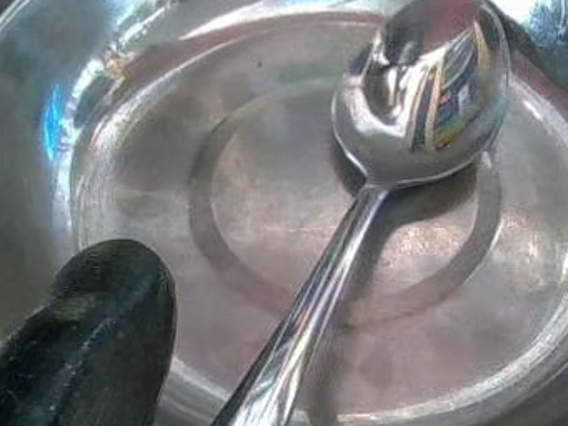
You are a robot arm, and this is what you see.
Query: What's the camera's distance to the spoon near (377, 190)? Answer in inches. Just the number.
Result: 6.1
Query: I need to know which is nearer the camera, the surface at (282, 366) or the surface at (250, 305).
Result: surface at (282, 366)
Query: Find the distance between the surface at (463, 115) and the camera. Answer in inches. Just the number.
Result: 5.9
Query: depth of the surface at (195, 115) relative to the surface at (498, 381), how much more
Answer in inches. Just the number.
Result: 2.0
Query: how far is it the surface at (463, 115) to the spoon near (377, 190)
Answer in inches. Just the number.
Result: 1.0
